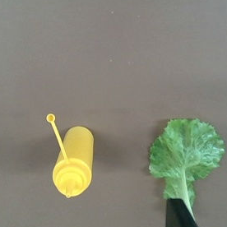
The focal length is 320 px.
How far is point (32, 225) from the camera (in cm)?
54.9
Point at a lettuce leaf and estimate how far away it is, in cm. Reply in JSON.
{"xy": [187, 154], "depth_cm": 50.2}
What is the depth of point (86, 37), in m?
0.493
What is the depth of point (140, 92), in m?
0.507
